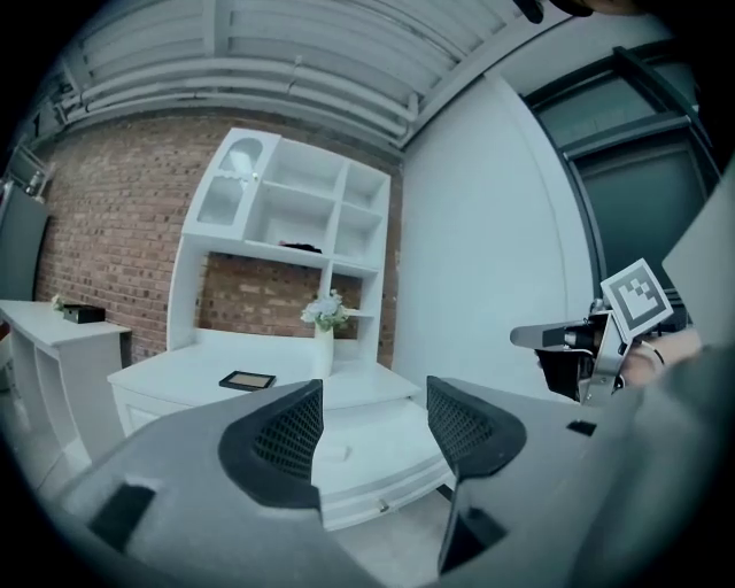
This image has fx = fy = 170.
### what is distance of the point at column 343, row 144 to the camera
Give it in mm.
Approximately 1179mm.

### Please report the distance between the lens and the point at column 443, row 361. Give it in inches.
Approximately 32.9in.

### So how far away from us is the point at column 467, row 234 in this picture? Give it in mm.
Approximately 793mm.

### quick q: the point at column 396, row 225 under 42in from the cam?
No.

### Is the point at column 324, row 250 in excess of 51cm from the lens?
Yes.

